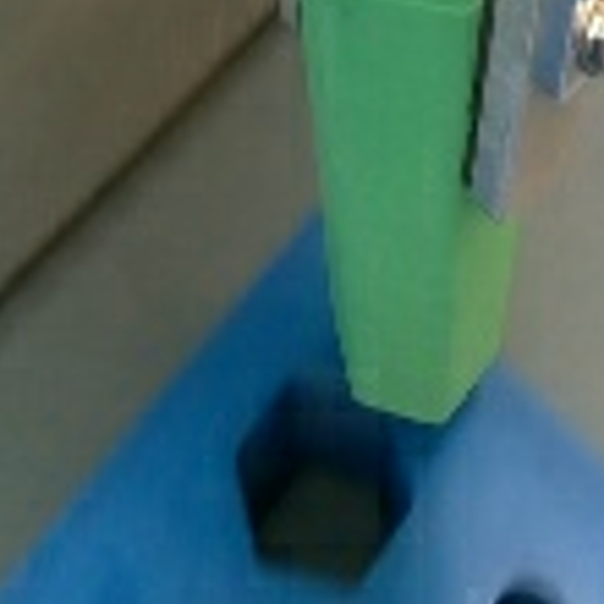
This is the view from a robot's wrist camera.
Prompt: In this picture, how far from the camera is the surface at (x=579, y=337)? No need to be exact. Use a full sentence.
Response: Relative to the camera, the surface at (x=579, y=337) sits at a depth of 278 mm.

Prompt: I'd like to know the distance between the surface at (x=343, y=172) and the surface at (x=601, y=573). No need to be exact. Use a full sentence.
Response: The surface at (x=343, y=172) and the surface at (x=601, y=573) sit about 103 mm from each other.

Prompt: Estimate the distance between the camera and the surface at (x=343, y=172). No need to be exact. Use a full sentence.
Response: The surface at (x=343, y=172) lies at roughly 148 mm from the camera.

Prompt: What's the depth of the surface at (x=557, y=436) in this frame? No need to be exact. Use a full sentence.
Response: From the lens, the surface at (x=557, y=436) is about 212 mm away.

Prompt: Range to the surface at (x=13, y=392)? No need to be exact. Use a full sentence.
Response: The distance from the camera to the surface at (x=13, y=392) is 277 mm.

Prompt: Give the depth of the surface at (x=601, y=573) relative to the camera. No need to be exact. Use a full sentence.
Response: The scene depth at the surface at (x=601, y=573) is 198 mm.

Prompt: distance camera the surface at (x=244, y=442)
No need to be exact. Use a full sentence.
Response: From the viewpoint of this photo, the surface at (x=244, y=442) is 217 mm away.

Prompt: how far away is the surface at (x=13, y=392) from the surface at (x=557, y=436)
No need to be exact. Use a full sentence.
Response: Between the surface at (x=557, y=436) and the surface at (x=13, y=392), the distance is 167 mm.

